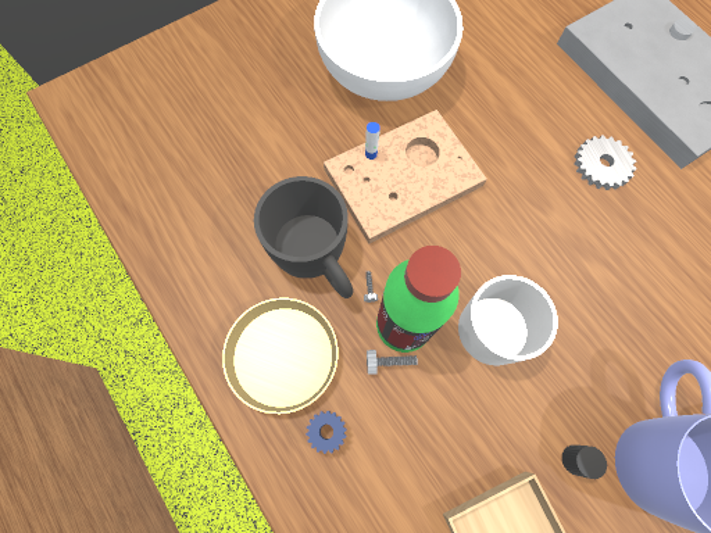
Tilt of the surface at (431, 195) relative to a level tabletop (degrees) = 0 degrees
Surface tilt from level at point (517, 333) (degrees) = 0 degrees
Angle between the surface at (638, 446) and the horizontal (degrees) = 87 degrees
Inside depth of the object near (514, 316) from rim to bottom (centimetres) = 4.8 cm
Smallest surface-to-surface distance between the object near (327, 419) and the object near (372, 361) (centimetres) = 3.8 cm
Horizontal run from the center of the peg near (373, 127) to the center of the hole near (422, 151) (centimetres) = 4.8 cm
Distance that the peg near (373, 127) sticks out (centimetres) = 4.0 cm
